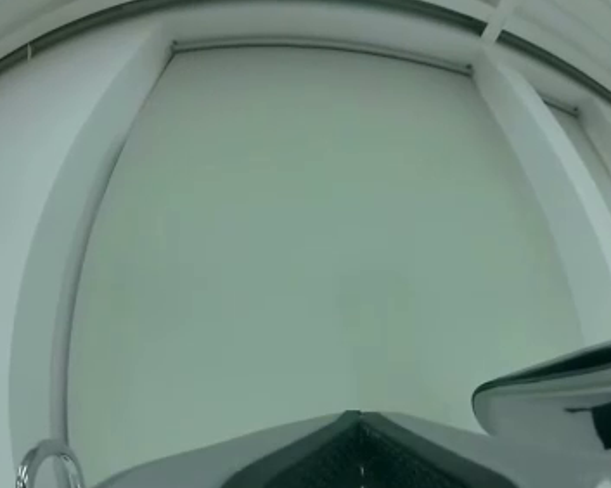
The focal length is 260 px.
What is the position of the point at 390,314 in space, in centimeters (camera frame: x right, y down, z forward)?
(20.8, 17.2, 60.3)

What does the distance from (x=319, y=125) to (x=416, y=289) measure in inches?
26.30

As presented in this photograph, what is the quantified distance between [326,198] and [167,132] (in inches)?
24.69

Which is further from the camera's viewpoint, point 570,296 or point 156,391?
point 570,296

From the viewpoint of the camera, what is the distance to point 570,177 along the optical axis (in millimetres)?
708

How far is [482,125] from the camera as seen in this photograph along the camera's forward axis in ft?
3.48

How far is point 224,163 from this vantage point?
0.82m

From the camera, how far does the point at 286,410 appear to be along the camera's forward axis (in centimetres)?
49.3

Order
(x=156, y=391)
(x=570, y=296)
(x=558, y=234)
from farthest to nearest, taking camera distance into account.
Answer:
(x=558, y=234)
(x=570, y=296)
(x=156, y=391)

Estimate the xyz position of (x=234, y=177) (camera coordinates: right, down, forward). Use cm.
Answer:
(-21.3, -20.0, 79.4)

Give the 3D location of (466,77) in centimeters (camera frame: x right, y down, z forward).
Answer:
(92.1, -107.6, 131.0)

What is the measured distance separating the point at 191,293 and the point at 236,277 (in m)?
0.12

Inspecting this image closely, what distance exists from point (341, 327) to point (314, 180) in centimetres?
44.6

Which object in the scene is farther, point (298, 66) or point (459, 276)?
point (298, 66)

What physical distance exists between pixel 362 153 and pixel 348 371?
696mm

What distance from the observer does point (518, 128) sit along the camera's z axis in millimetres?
972

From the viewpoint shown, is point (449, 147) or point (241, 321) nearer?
point (241, 321)

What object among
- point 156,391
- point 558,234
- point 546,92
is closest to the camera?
point 156,391

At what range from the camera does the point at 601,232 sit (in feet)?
1.93

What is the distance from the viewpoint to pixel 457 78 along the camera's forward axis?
127.8 cm

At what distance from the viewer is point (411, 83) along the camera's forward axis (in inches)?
45.56

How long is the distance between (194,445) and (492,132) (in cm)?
162.0

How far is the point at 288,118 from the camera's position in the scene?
0.94m
